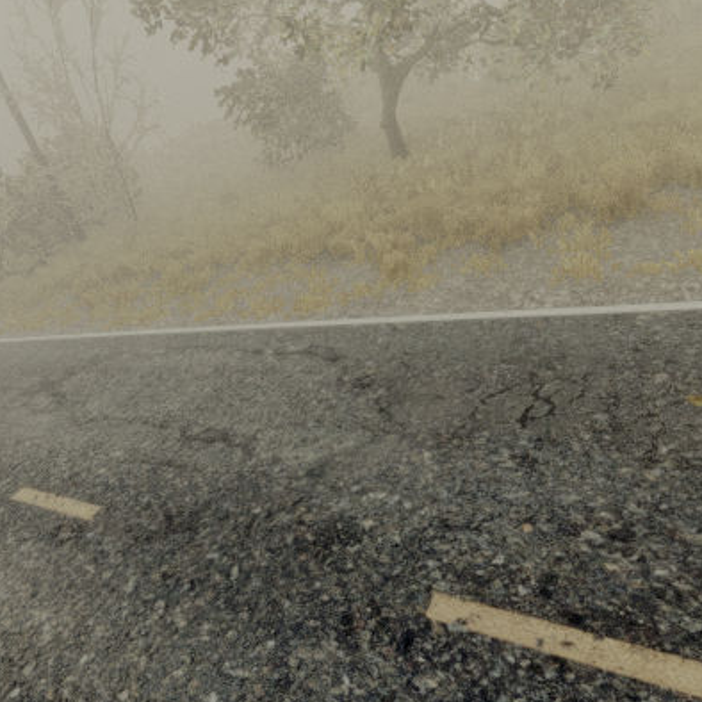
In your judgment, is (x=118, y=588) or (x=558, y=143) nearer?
(x=118, y=588)

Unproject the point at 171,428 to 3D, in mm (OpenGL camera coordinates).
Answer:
(-2029, -876, -6240)

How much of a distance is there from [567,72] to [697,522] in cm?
1494

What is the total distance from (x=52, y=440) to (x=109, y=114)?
12.6 m

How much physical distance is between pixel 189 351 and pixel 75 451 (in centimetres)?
220

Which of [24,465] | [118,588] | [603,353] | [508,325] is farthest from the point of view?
[24,465]

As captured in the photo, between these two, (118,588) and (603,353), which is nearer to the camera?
(118,588)

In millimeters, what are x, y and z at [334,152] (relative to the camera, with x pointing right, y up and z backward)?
(-582, 5991, -17598)

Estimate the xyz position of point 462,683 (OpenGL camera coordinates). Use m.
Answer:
(0.58, -1.76, -2.99)

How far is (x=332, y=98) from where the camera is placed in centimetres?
1700

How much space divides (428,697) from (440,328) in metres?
4.09

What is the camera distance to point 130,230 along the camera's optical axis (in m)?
16.9

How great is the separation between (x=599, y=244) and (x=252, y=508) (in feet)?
17.4

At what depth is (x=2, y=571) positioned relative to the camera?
4966 millimetres

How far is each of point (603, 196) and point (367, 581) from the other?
6.29 metres

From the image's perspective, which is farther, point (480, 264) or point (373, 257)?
point (373, 257)

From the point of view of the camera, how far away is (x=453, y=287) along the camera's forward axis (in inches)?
300

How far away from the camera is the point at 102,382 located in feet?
26.5

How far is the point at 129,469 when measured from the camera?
5.77 metres

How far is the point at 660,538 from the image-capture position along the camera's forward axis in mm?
3399

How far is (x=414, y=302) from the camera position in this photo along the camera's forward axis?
7593mm

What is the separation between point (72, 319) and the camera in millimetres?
12021

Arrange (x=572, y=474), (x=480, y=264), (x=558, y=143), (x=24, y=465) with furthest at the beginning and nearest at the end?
(x=558, y=143) > (x=480, y=264) > (x=24, y=465) > (x=572, y=474)
